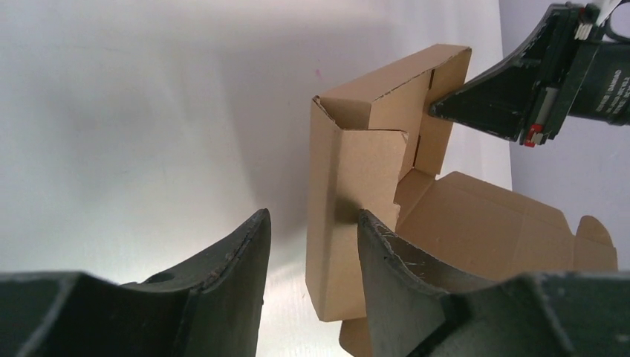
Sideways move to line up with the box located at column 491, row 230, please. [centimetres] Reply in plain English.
Compared with the fingertips, the box located at column 491, row 230 sits off to the side by 15.5 centimeters to the right.

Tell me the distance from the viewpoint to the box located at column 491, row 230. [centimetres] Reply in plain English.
Seen from the camera, the box located at column 491, row 230 lies at a depth of 27.8 centimeters.

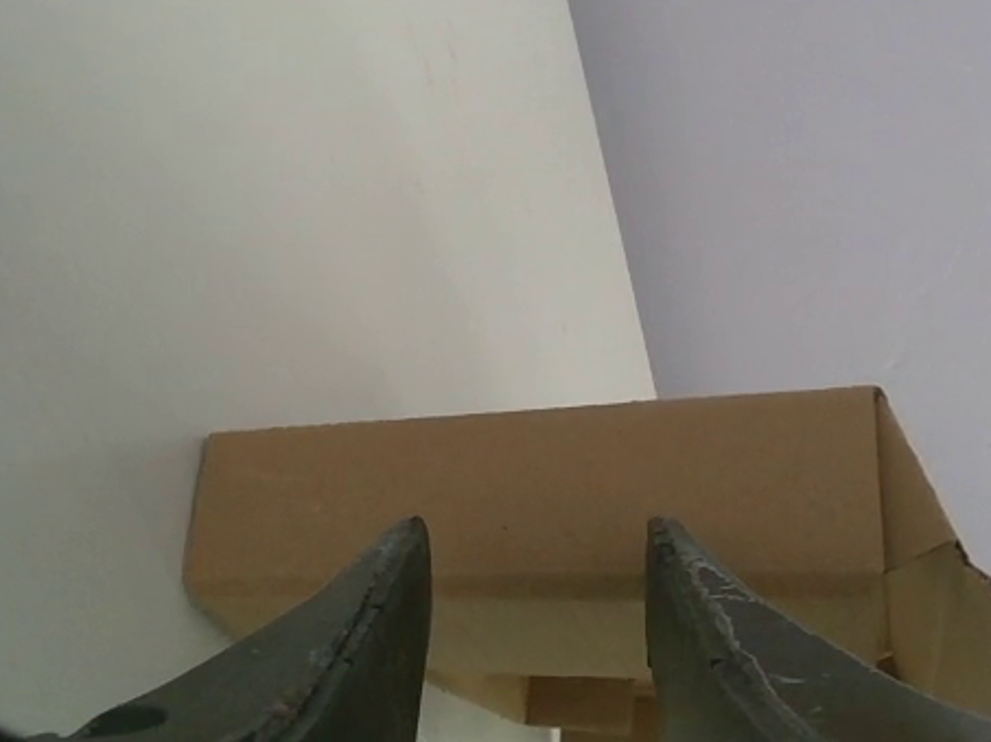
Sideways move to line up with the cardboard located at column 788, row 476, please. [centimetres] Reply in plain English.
Compared with the fingertips, the cardboard located at column 788, row 476 sits off to the side by 4.4 centimeters to the right.

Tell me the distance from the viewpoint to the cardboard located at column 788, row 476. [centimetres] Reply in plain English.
Seen from the camera, the cardboard located at column 788, row 476 lies at a depth of 16.5 centimeters.

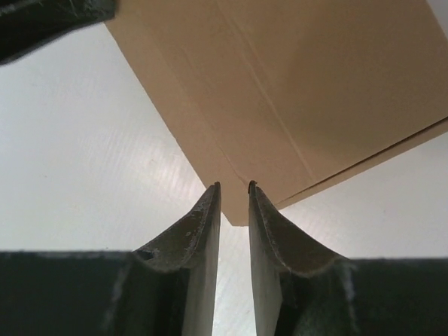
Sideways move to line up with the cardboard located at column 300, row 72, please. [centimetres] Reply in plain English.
Compared with the fingertips, the cardboard located at column 300, row 72 sits off to the side by 3.7 centimeters to the right.

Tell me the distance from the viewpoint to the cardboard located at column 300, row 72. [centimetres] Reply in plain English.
Seen from the camera, the cardboard located at column 300, row 72 lies at a depth of 18.1 centimeters.

